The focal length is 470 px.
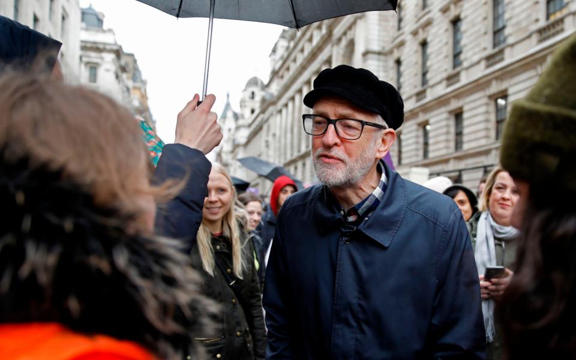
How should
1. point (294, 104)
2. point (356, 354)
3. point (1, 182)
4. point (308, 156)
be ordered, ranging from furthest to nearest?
point (294, 104) → point (308, 156) → point (356, 354) → point (1, 182)

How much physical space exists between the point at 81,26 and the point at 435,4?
50.3 metres

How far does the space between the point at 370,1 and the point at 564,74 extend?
2.21 metres

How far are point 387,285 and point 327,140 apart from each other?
817 mm

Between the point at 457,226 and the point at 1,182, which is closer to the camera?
the point at 1,182

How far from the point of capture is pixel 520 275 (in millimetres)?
1174

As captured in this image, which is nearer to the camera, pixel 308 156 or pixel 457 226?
pixel 457 226

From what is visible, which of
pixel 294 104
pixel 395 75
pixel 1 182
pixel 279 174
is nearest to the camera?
pixel 1 182

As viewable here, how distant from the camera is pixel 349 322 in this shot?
2223 millimetres

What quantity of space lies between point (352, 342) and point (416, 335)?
306mm

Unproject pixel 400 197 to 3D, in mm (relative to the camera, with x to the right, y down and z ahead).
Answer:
(582, 92, 2445)

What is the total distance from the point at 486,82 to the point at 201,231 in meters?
19.9

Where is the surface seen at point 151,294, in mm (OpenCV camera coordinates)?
(-303, 254, 1049)

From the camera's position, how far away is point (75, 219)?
985 mm

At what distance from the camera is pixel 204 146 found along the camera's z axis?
2.03m

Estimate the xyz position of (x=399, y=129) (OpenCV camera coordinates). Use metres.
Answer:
(6.77, -3.05, 28.73)

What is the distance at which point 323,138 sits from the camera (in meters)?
2.57

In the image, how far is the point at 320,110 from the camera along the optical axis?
258cm

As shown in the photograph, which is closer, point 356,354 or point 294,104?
point 356,354

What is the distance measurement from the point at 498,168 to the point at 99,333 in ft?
13.3

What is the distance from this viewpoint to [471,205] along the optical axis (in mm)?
5410

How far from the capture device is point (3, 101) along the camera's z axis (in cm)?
101

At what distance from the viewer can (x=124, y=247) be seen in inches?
40.6
